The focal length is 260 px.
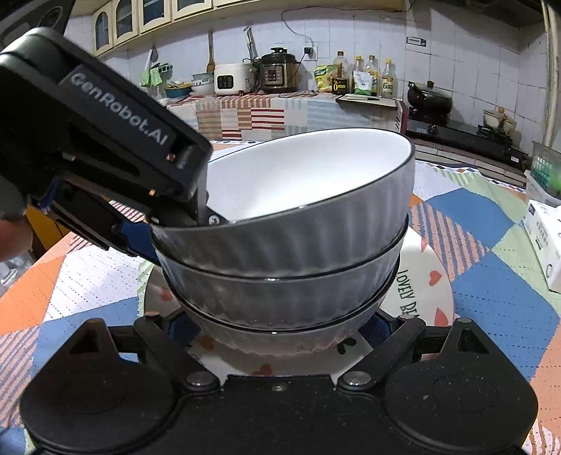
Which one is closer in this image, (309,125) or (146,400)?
(146,400)

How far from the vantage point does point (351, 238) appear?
0.069 m

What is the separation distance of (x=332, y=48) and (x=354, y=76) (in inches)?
9.58

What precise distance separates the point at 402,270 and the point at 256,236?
0.155 metres

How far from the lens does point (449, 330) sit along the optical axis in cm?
7.7

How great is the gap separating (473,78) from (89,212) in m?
1.765

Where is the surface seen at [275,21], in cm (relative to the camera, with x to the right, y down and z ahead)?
(-2.7, -131.2, 129.5)

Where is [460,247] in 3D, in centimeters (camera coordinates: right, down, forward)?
(20.2, 2.0, 24.6)

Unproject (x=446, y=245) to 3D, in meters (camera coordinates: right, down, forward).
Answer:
(0.184, 0.018, 0.252)

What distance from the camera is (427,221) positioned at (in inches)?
11.48

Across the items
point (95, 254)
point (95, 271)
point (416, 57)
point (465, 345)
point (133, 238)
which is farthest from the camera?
point (416, 57)

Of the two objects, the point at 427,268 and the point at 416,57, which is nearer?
the point at 427,268

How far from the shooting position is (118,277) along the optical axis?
23.5cm

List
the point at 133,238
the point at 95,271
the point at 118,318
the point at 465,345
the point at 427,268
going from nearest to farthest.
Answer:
the point at 465,345, the point at 133,238, the point at 427,268, the point at 118,318, the point at 95,271

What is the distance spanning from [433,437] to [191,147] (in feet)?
0.304

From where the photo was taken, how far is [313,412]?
4.5 cm

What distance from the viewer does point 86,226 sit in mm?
117

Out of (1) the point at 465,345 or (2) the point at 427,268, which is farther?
(2) the point at 427,268

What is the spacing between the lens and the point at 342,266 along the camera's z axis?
73 millimetres

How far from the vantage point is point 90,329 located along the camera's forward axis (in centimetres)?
6.8

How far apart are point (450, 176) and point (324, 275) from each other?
1.531ft

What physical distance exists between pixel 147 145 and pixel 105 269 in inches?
9.94

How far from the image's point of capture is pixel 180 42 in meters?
1.559
